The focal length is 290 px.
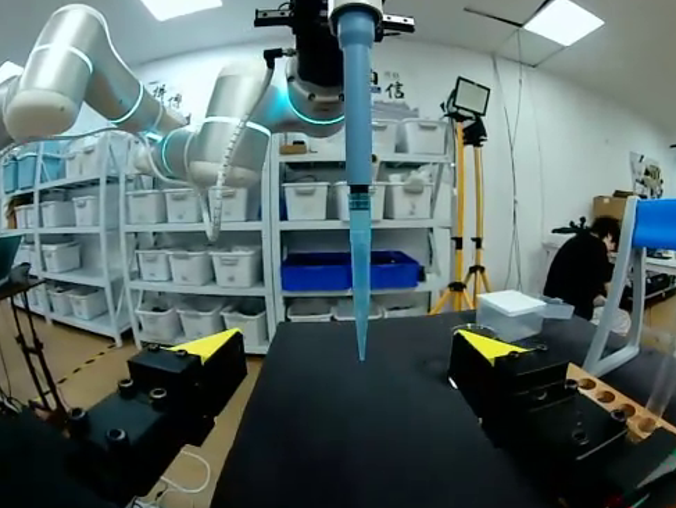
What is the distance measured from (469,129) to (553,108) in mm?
1560

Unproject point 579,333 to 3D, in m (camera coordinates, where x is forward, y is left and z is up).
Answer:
(0.429, -0.485, -0.176)

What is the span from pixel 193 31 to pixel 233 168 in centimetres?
254.0

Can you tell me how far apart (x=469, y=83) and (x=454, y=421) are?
177.9 centimetres

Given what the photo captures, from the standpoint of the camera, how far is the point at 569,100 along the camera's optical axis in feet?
7.16

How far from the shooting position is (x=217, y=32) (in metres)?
1.86

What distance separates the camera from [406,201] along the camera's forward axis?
1.76 m

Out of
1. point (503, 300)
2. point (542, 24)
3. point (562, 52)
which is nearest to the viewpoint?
point (503, 300)

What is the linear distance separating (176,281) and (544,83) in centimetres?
391.3

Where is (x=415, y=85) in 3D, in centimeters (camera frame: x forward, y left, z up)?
(216.1, -66.4, 144.6)

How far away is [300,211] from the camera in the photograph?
179.9cm

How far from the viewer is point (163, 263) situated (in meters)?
1.84

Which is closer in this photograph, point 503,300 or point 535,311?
point 535,311

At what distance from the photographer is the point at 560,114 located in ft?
7.24

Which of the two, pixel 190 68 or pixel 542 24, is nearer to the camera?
pixel 542 24

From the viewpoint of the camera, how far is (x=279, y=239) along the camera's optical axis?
1.78m

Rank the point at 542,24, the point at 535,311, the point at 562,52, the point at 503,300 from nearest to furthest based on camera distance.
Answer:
the point at 535,311
the point at 503,300
the point at 542,24
the point at 562,52

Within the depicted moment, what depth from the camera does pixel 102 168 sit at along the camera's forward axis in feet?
5.31

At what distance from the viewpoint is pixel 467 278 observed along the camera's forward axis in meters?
1.93

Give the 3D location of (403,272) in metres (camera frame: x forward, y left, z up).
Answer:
(1.774, -0.400, -0.118)

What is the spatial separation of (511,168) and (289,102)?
256.5cm

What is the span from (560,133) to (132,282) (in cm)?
418.1

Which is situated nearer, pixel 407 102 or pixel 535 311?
pixel 535 311
